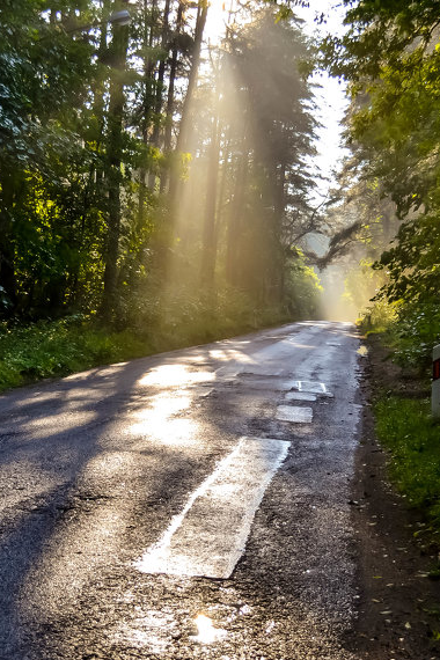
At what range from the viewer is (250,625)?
374 cm

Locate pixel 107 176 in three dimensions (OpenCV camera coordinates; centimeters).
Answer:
(-329, -447, 1847)

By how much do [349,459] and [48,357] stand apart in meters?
8.94

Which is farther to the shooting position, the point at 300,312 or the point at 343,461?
the point at 300,312

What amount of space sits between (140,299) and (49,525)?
722 inches

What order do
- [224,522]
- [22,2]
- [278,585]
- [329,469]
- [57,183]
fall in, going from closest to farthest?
[278,585]
[224,522]
[329,469]
[22,2]
[57,183]

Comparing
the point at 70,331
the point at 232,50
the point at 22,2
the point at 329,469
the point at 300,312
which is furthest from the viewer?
the point at 300,312

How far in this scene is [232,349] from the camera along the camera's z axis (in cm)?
2184

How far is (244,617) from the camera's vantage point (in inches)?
151

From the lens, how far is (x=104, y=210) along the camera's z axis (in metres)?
18.5

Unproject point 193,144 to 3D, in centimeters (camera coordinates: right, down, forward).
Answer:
(-185, -1317, 4490)

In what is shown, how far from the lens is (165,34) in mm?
28589

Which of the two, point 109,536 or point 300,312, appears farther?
point 300,312

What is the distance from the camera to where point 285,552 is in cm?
490

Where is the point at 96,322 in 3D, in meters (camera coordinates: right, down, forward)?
(-4.02, -0.24, 20.60)

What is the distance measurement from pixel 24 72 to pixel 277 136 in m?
29.5

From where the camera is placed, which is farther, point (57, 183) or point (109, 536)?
point (57, 183)

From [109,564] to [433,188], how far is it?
724cm

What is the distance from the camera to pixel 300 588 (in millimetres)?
4301

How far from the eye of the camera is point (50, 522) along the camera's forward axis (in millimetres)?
5108

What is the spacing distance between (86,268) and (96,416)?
1239 centimetres

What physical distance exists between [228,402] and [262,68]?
30.4 m

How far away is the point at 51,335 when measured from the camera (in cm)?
1696
